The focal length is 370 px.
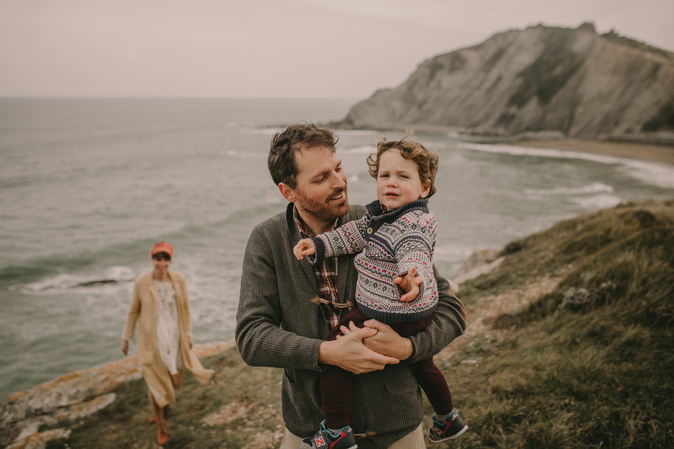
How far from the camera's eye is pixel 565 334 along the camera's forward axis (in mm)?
4707

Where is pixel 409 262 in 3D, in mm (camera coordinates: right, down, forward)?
(353, 186, 1824)

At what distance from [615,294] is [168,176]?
3946 centimetres

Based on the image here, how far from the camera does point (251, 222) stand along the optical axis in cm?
2381

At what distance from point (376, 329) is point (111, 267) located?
19648 mm

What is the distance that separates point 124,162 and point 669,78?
66567 mm

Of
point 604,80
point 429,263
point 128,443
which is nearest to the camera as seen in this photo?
point 429,263

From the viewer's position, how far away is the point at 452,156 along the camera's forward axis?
148ft

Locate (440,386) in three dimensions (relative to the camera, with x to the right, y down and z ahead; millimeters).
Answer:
(609, 952, 2199)

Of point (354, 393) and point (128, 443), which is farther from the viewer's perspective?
point (128, 443)

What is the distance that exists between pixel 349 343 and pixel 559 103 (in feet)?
211

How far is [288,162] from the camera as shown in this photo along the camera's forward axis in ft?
7.48

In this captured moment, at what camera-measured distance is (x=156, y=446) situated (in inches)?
201

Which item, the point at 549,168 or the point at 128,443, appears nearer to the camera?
the point at 128,443

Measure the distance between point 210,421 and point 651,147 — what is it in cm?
5205

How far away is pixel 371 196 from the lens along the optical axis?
27469 mm

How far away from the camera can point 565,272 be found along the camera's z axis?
7258 mm

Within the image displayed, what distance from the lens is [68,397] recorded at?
266 inches

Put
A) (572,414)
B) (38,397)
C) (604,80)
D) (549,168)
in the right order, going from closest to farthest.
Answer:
(572,414)
(38,397)
(549,168)
(604,80)

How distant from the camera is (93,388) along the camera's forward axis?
6.91 meters

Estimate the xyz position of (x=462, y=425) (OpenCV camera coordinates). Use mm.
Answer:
(775, 1244, 2318)

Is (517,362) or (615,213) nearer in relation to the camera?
(517,362)

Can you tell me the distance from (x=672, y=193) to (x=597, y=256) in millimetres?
26908
